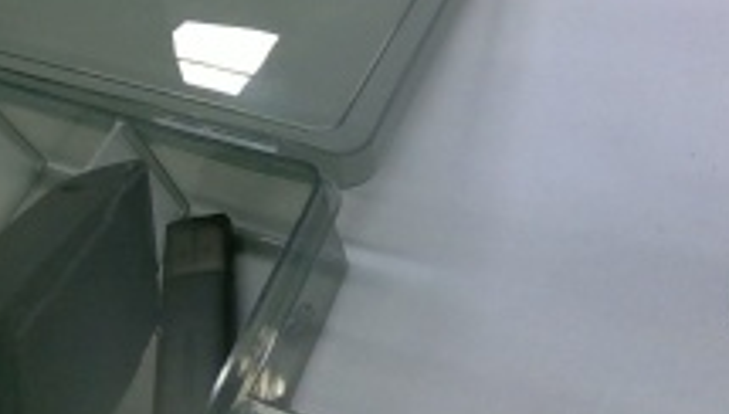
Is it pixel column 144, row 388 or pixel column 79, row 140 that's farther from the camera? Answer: pixel column 79, row 140
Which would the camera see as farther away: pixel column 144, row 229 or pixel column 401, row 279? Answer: pixel column 401, row 279
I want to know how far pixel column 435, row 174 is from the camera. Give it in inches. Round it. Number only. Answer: 7
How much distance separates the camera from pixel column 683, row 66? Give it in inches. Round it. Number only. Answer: 8
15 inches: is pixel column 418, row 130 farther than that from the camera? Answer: No
